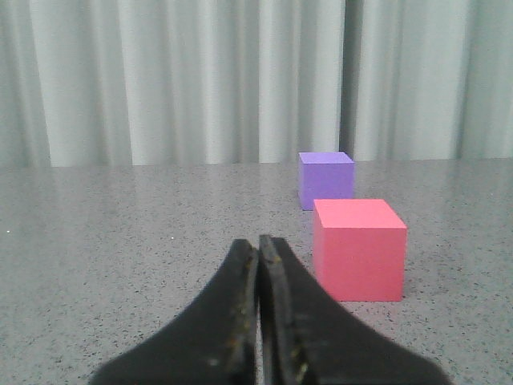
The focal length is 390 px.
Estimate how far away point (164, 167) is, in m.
0.711
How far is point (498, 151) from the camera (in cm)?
74.1
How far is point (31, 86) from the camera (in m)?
0.696
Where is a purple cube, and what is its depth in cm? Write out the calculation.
Pixel: (326, 172)
Edge pixels: (299, 181), (353, 181)
Size in the image = 353 - 299 = 54 px
Physical size ≈ 6.5 cm
Distance from the camera = focal length × physical size / size in the image = 390 × 6.5 / 54 = 46.9 cm
